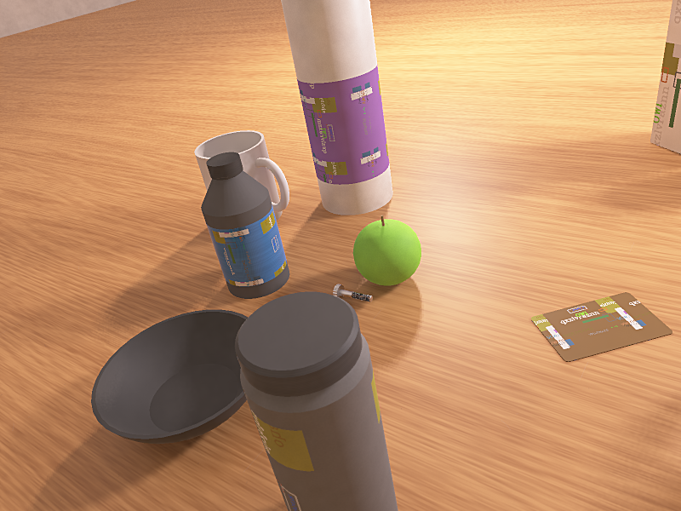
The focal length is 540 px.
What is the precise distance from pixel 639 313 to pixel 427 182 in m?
0.309

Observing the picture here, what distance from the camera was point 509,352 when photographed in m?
0.410

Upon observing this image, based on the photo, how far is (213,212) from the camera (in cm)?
47.7

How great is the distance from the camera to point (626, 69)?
896 millimetres

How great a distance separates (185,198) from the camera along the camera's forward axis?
74.9 centimetres

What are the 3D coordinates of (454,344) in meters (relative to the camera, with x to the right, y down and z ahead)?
(0.090, 0.070, 0.426)

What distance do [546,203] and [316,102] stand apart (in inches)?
10.60

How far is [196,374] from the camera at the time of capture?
0.440 metres

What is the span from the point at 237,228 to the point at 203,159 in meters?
0.150

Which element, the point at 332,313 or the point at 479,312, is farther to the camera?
the point at 479,312

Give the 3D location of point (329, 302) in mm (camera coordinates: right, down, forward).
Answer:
(-5, 22, 247)

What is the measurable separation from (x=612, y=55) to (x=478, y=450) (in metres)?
0.884

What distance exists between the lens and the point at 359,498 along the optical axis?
0.261 meters

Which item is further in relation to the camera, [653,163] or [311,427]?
[653,163]

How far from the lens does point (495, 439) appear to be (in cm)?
34.8

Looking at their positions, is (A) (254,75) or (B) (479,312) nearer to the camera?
(B) (479,312)

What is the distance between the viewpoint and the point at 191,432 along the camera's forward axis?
13.86 inches
